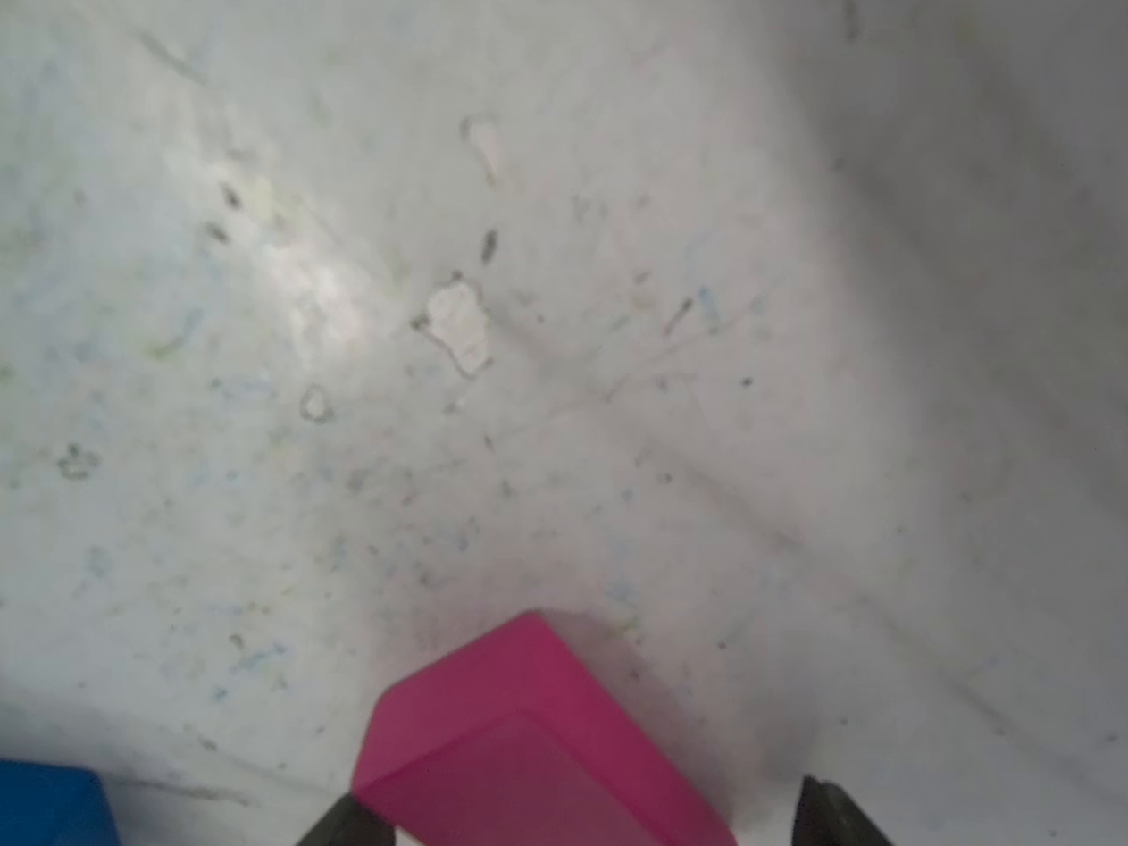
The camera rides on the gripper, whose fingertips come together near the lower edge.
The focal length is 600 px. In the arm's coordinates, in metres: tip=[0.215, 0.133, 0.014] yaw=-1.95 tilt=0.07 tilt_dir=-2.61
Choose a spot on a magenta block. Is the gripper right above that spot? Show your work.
Magenta block: at (543, 733)
Spot straight below the gripper: (598, 822)
Error right in the image: about -0.008 m
Error up in the image: about 0.030 m
Image right, in the arm's axes = (cos(yaw), sin(yaw)) = (cos(-1.95), sin(-1.95)) = (-0.370, -0.929)
Image up, in the arm's axes = (-sin(yaw), cos(yaw)) = (0.929, -0.370)
Move = error right * image right + error up * image up = -0.008 * (-0.370, -0.929) + 0.030 * (0.929, -0.370) = (0.031, -0.004) m
Goal = tip + move = (0.215, 0.133) + (0.031, -0.004) = (0.246, 0.129) m
Distance to move = sqrt(0.031^2 + (-0.004)^2) = 0.031 m
Lined up (within 0.02 m)? 0.031 >= 0.02, so no
